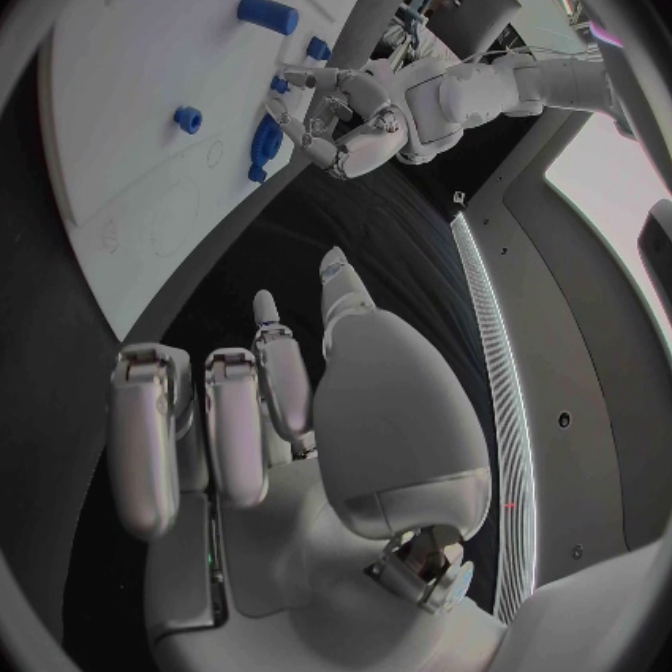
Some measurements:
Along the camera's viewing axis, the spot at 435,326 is 1.20 metres out.
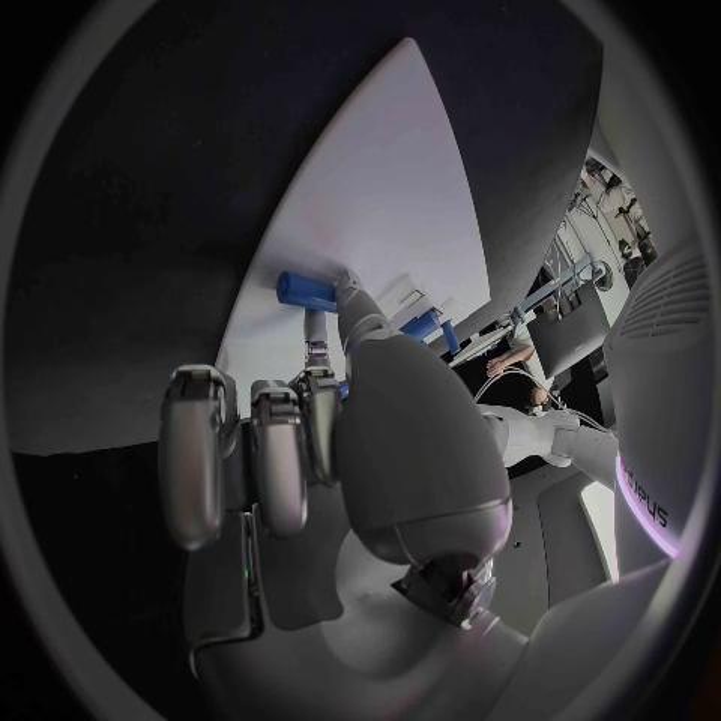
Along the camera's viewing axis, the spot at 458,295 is 0.24 metres out.
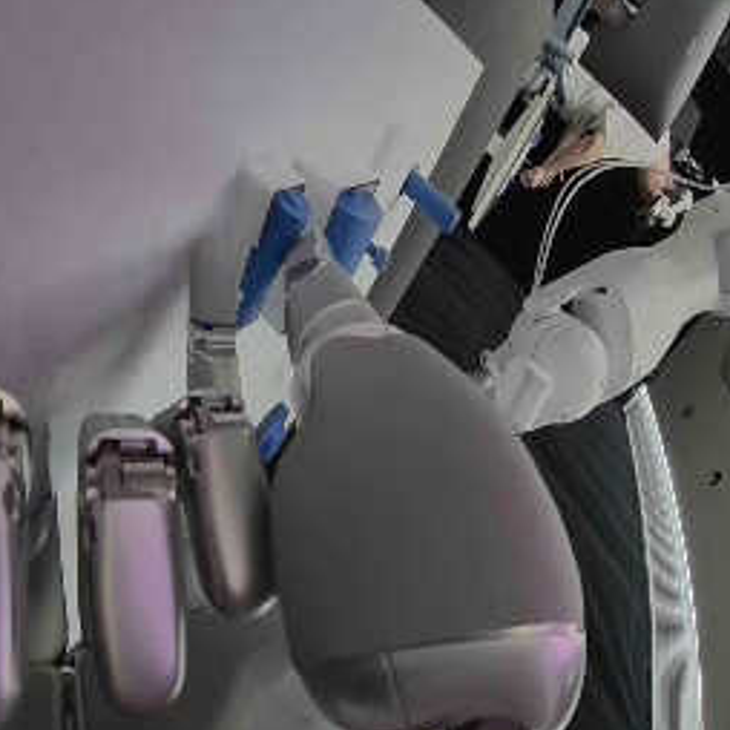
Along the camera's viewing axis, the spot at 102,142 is 0.06 metres out.
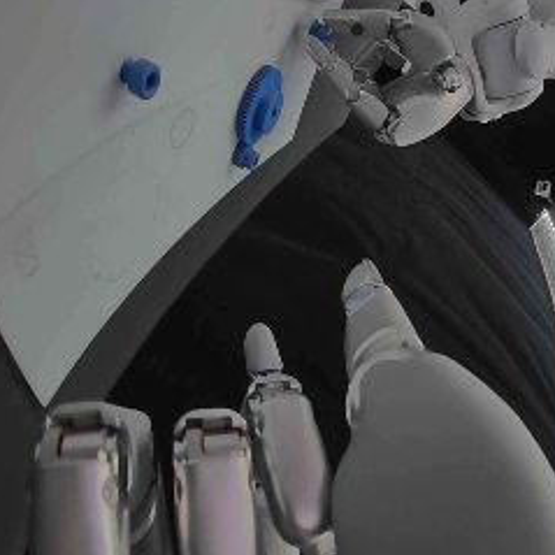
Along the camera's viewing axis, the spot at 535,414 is 0.91 metres out.
